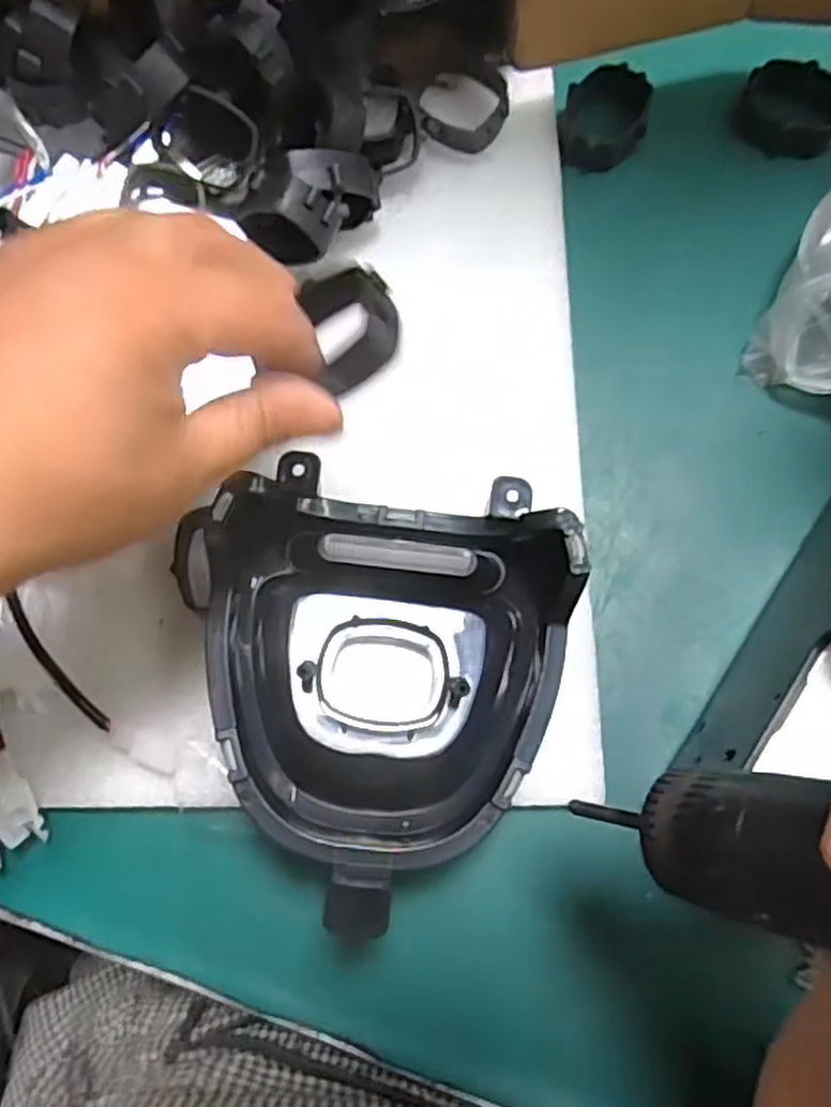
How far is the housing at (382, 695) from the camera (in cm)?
28.9
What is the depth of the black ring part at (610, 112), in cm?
37.6
